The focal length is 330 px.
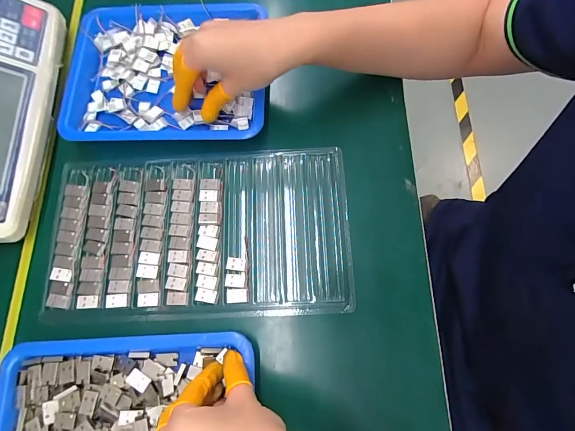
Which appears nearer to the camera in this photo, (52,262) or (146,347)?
(146,347)

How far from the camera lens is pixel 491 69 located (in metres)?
0.344

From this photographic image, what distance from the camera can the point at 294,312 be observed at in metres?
0.306

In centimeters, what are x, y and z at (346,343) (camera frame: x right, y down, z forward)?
(5.3, 11.6, 30.1)

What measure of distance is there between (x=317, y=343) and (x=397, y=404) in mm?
83

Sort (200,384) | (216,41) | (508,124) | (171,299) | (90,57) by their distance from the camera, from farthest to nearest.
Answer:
(508,124), (90,57), (171,299), (216,41), (200,384)

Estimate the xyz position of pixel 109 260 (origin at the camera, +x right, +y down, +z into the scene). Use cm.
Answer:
(-17.2, 4.3, 32.3)

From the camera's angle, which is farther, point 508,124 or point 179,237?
point 508,124

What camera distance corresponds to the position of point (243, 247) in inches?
12.62

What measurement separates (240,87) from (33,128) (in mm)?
225

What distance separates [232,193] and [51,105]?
0.225m

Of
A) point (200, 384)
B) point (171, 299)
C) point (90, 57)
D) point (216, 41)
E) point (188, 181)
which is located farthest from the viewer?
point (90, 57)

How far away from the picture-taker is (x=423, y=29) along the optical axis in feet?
1.046

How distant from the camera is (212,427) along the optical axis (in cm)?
20.1

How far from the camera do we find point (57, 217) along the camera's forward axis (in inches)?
13.25

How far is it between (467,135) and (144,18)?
1.123 meters

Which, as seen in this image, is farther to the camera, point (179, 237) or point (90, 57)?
point (90, 57)

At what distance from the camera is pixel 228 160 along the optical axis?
34.4 cm

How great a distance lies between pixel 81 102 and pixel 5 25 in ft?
0.343

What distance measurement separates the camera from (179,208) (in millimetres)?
334

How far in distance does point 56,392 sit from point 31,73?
32.1 cm

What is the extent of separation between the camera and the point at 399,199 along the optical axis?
338 millimetres

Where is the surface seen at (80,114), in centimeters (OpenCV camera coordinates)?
(-22.6, -11.1, 36.5)
